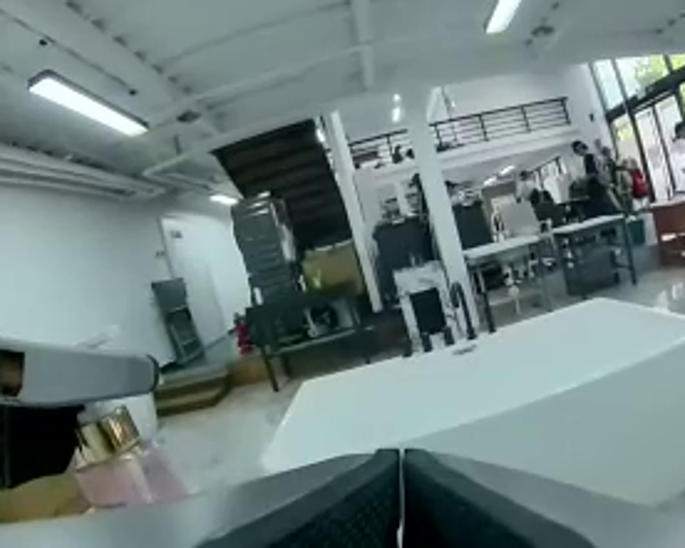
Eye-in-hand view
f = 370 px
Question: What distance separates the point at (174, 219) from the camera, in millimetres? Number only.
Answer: 5543

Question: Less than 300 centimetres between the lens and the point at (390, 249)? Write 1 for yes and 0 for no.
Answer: 0

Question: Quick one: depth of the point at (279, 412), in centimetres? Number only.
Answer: 308.9

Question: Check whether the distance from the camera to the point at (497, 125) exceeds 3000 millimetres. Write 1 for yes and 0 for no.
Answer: 1

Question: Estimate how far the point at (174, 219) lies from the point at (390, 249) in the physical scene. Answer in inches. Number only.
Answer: 136.3

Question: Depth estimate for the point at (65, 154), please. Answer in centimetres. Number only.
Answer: 344.2

